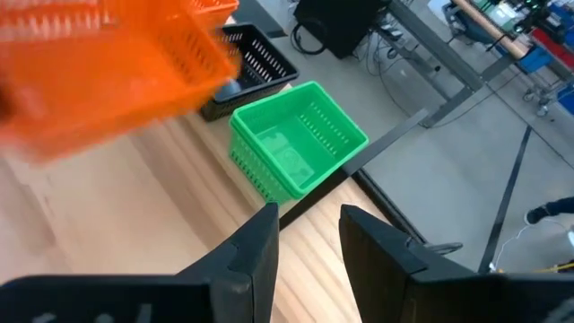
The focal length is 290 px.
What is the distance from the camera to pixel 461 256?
1.897m

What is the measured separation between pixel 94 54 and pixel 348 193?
38.3 centimetres

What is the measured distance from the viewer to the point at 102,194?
0.313 meters

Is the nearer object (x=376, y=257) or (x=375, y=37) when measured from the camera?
(x=376, y=257)

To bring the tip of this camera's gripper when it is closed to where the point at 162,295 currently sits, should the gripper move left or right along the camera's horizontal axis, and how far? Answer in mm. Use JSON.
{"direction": "left", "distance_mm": 25}

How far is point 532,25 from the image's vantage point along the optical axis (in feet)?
7.540

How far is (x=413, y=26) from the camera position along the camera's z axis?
89.24 inches

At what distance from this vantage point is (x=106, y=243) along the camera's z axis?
0.290 m

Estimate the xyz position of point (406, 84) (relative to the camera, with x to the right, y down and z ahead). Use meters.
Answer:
(1.220, -0.790, 2.890)

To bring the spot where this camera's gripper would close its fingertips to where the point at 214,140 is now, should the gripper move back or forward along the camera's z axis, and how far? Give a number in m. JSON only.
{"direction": "forward", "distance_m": 0.255}

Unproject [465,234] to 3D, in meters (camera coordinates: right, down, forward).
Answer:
(1.292, 0.503, 2.053)

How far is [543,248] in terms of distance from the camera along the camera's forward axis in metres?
2.438

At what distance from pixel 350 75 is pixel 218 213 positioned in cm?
236.5

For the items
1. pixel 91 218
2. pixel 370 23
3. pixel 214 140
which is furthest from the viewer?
pixel 370 23

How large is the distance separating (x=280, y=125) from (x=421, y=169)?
2.125m

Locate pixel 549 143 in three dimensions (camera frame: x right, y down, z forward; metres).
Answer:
(3.686, -0.290, 4.006)

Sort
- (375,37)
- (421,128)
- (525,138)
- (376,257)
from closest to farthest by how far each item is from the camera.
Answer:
(376,257) < (421,128) < (375,37) < (525,138)

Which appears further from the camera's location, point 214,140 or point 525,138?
point 525,138

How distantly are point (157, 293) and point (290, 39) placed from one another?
2555 mm

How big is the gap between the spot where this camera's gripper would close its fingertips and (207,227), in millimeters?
264

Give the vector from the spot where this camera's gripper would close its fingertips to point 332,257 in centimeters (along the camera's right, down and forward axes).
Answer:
(5.5, 11.1, 29.2)

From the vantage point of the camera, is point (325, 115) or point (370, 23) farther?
point (370, 23)

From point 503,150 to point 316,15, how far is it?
2545mm

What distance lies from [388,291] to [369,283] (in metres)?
0.011

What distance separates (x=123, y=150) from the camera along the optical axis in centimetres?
34.9

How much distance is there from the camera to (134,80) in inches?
10.98

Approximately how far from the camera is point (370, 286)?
0.079 metres
